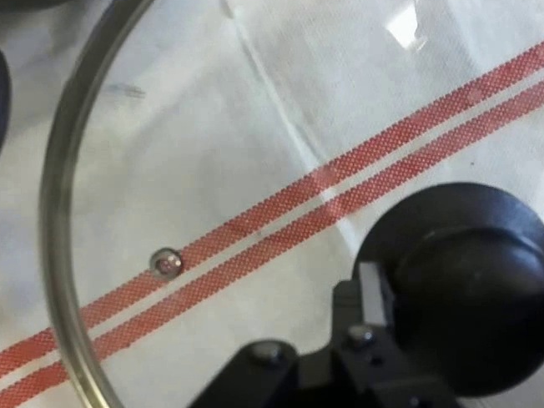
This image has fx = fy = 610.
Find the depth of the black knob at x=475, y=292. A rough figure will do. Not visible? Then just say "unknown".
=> 6 inches.
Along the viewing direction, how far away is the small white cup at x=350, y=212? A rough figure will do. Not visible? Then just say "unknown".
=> unknown
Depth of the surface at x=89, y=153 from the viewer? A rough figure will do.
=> 11 inches.
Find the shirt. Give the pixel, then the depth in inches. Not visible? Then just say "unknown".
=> unknown
